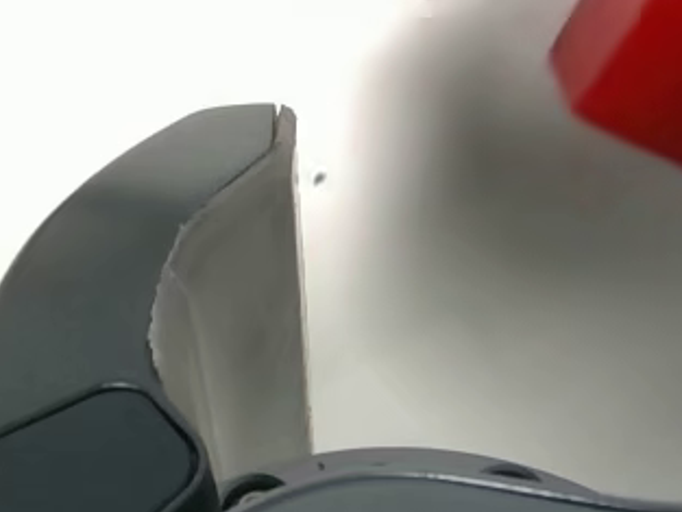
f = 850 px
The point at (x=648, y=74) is 4.1 cm above the tabletop.
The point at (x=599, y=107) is 4.0 cm above the tabletop.
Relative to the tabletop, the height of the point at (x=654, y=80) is 4.1 cm.
